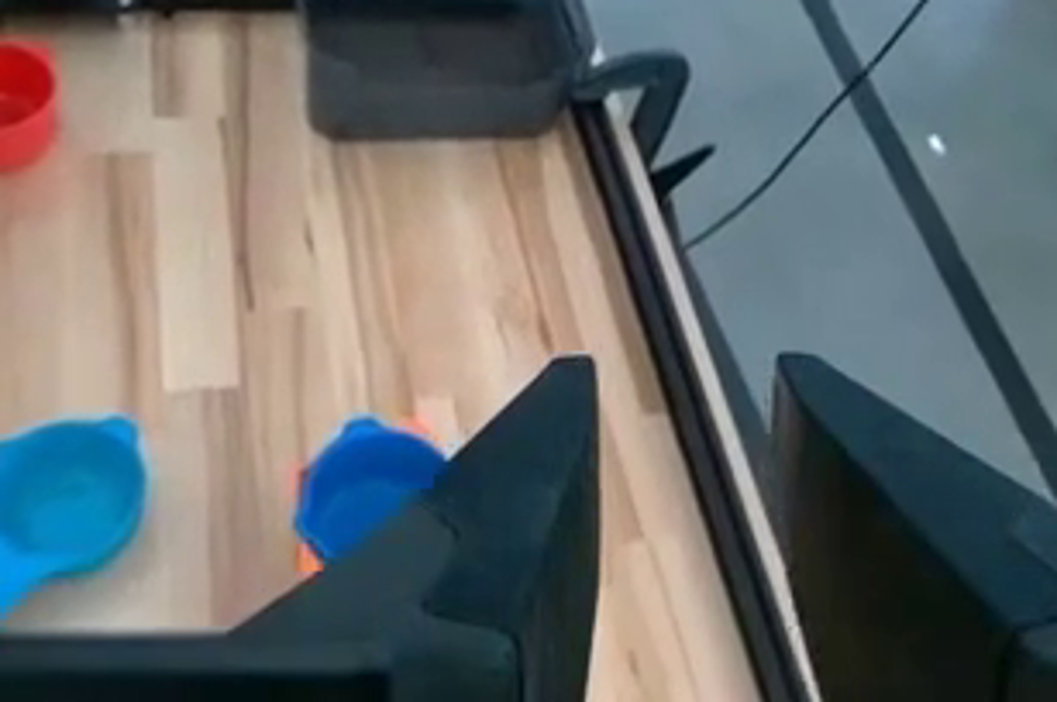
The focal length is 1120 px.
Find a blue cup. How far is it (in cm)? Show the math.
Pixel: (380, 462)
Endpoints: (296, 531), (416, 433)
Size in the image = √((416 - 296)² + (531 - 433)²) = 155 px
Physical size ≈ 7.5 cm
Distance = focal length · physical size / size in the image = 1120 · 7.5 / 155 = 54.2 cm
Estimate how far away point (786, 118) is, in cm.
221.1
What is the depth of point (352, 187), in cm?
74.0
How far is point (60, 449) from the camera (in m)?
0.552
